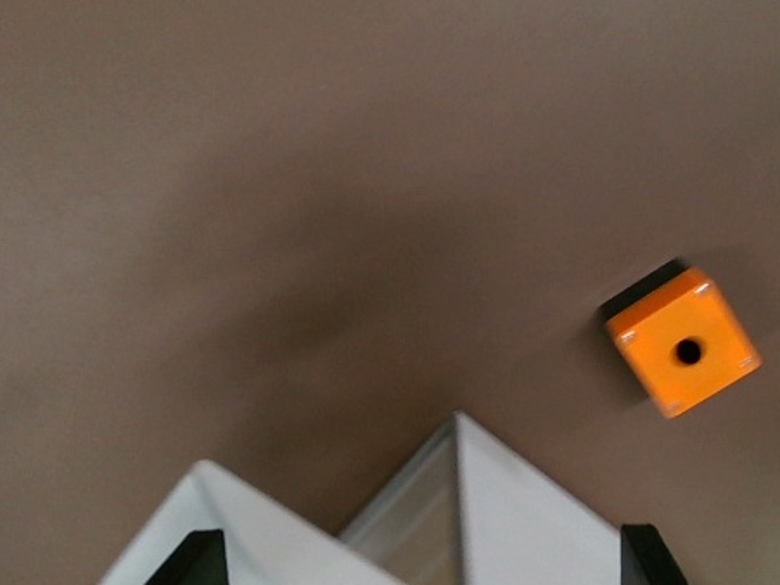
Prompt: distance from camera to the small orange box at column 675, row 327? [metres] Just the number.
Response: 0.456

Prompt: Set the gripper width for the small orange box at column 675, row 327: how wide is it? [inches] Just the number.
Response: 3.0

